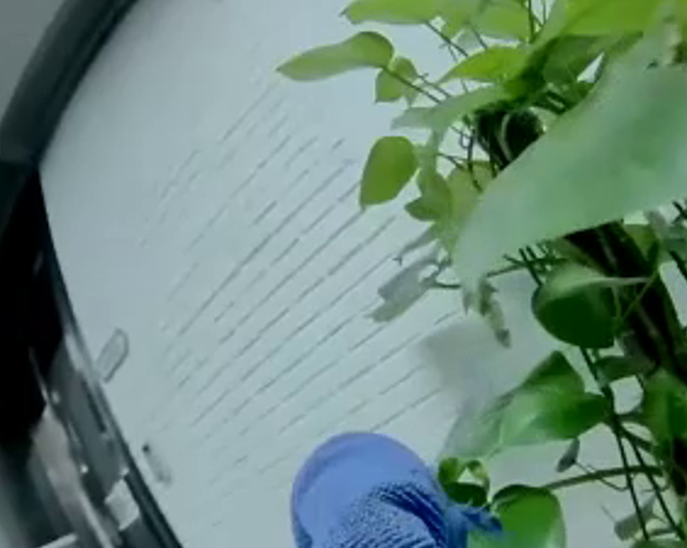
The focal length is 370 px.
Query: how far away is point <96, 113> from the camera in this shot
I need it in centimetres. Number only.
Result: 168.7
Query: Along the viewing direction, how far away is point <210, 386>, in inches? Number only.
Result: 45.7
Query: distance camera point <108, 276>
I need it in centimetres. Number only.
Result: 148.7
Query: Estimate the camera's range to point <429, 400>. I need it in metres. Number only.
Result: 0.831
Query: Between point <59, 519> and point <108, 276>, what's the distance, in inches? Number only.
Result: 87.8
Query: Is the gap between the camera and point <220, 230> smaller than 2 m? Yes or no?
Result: Yes.
